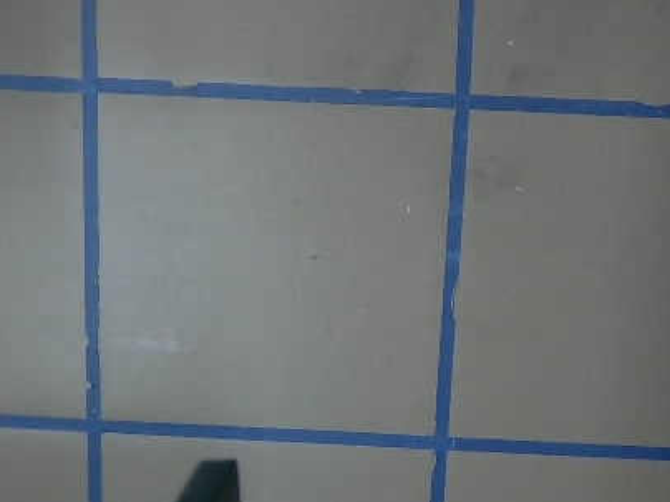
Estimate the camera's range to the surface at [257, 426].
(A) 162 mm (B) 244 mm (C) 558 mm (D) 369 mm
C
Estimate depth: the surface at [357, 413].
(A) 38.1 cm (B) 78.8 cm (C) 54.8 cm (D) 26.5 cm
C
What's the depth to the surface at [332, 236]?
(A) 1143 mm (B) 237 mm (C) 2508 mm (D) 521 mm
D
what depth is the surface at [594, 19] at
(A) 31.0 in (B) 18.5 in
B
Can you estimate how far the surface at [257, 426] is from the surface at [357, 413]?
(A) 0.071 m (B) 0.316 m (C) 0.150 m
A
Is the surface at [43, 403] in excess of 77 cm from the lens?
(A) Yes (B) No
B
